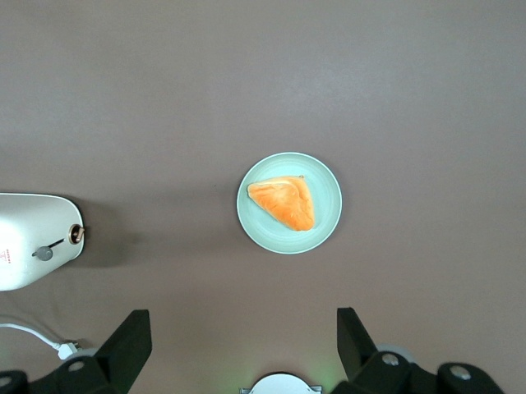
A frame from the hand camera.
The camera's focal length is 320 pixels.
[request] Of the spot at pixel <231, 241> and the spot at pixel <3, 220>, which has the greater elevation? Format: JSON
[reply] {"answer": "spot at pixel <3, 220>"}
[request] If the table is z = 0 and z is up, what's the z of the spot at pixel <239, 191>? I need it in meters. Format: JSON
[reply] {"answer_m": 0.023}
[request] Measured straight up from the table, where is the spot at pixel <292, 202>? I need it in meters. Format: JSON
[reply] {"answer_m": 0.031}
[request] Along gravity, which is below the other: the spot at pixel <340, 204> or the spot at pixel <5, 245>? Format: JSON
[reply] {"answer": "spot at pixel <340, 204>"}
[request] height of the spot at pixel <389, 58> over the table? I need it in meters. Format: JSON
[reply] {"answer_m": 0.000}
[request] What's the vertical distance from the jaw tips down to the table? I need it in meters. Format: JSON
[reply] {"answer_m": 0.476}
